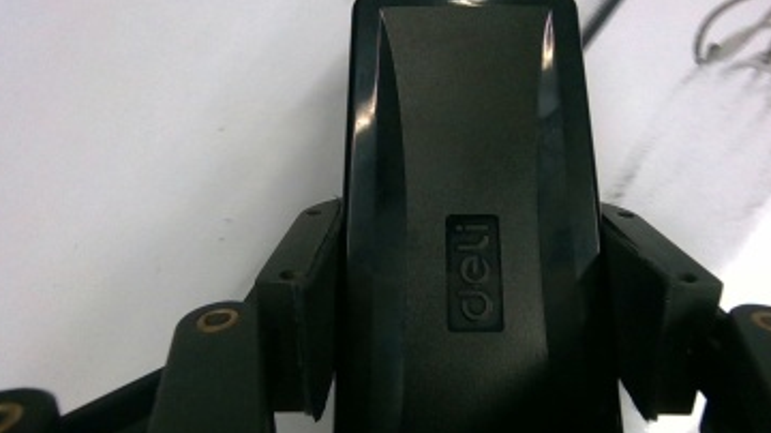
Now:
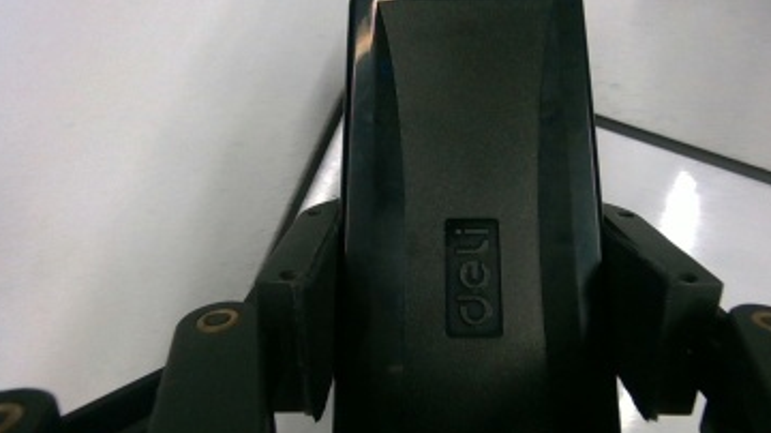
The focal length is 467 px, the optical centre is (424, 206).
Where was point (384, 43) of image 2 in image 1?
moved
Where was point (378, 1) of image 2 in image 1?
moved
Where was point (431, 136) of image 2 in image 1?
moved
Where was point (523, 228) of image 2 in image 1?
moved
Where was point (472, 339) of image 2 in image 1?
moved
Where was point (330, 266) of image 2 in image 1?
on the gripper
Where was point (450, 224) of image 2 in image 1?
moved
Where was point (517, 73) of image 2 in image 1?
moved
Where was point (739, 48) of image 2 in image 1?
out of view
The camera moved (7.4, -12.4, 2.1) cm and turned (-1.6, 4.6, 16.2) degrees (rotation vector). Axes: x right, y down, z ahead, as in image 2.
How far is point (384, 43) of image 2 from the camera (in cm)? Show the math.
Match in image 1: it moved, so can't triangulate
Depth by eye ≈ 8.5 cm
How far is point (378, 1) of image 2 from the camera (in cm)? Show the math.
Match in image 1: it moved, so can't triangulate
Depth by eye ≈ 8.7 cm
